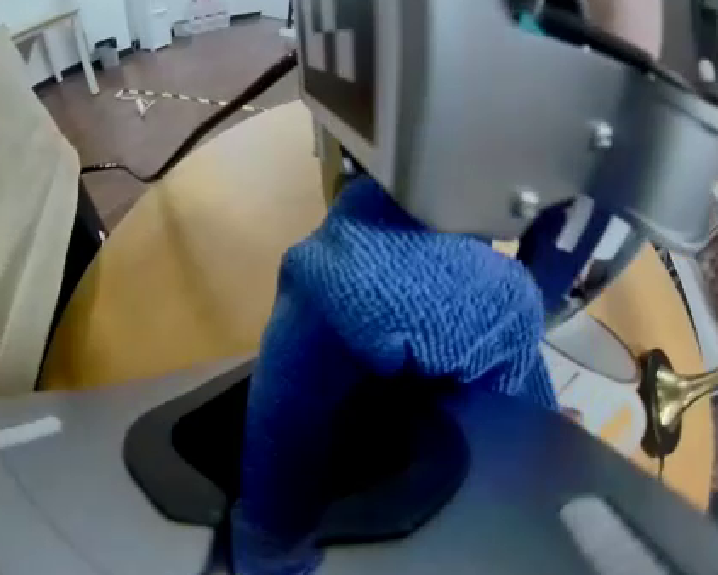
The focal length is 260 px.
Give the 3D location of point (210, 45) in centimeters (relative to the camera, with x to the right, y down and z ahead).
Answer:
(-158.5, -268.9, 172.0)

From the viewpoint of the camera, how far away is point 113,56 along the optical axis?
1.067 metres

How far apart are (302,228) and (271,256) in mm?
34

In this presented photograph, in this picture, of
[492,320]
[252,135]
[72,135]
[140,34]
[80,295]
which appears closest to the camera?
[492,320]

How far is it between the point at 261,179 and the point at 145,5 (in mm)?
3443

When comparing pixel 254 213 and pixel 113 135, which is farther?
pixel 113 135

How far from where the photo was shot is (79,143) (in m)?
0.815

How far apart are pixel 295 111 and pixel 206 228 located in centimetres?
20.9

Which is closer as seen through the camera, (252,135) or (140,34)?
(252,135)

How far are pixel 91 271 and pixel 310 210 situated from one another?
0.578 ft

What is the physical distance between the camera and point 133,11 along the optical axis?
38.35 inches

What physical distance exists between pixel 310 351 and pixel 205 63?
9.472ft

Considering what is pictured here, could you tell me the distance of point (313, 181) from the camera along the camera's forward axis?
0.216 meters

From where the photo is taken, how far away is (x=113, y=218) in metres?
0.830

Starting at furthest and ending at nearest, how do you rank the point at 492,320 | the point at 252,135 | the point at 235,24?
the point at 235,24 > the point at 252,135 > the point at 492,320

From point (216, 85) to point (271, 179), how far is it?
214.5 centimetres

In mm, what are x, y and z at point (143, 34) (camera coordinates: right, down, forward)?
(-2229, -2637, 1243)

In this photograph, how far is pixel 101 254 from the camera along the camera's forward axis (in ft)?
0.412

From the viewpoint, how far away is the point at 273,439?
77mm

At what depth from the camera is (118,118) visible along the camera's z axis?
0.984m

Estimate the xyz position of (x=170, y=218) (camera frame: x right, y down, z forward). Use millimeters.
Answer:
(-142, -47, 156)

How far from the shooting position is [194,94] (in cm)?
128.1

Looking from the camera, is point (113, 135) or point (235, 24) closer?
point (113, 135)
